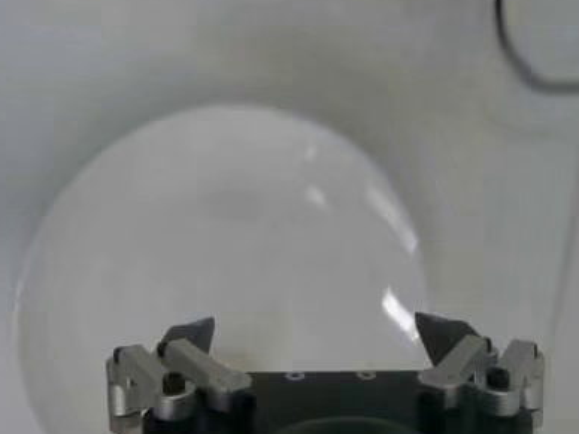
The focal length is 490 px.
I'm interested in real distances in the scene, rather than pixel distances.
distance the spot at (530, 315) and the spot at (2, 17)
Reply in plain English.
Looks like 52.0 cm.
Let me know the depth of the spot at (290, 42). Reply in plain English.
I'd estimate 39.8 cm.
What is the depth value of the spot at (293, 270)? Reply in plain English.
Close to 40.3 cm.
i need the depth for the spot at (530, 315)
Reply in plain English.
Roughly 48.8 cm from the viewpoint.
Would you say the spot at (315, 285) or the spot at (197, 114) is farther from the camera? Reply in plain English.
Looks like the spot at (315, 285).
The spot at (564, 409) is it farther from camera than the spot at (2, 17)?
Yep.
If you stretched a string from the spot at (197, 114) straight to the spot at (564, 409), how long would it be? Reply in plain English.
That's roughly 46.9 cm.
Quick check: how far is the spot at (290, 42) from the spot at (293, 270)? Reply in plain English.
I get 18.6 cm.
